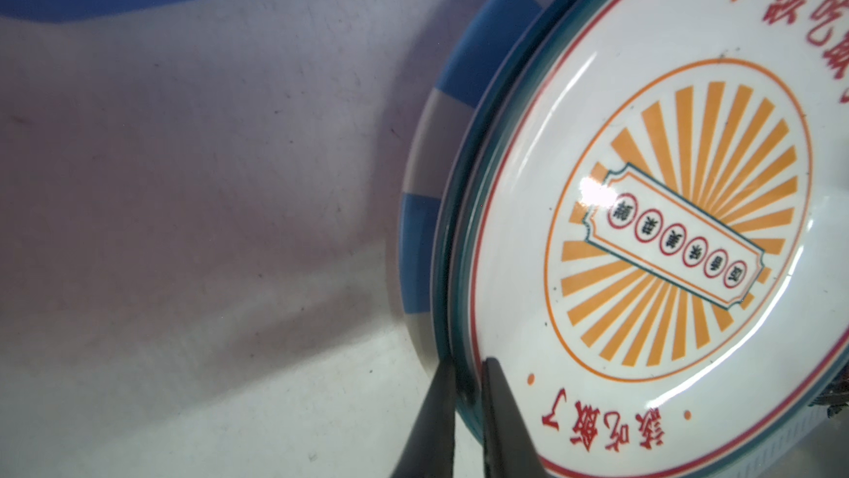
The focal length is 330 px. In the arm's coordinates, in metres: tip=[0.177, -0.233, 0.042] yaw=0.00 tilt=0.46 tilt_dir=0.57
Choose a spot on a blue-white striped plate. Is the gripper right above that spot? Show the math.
Blue-white striped plate: at (422, 254)
Spot straight below the gripper: (466, 382)
Gap right in the picture ≈ -0.008 m
Gap up in the picture ≈ 0.032 m
Picture right, in the arm's axes = (cos(yaw), sin(yaw)) = (cos(0.00), sin(0.00)) = (1.000, 0.000)
Picture up, in the arm's axes = (-sin(yaw), cos(yaw)) = (0.000, 1.000)
Move = gap right * picture right + gap up * picture up = -0.008 * (1.000, 0.000) + 0.032 * (0.000, 1.000) = (-0.008, 0.032) m
New position = tip + move = (0.177, -0.233) + (-0.008, 0.032) = (0.169, -0.201) m
Length of the move = sqrt((-0.008)^2 + 0.032^2) = 0.033 m
Lined up (within 0.02 m)? 0.033 >= 0.02, so no
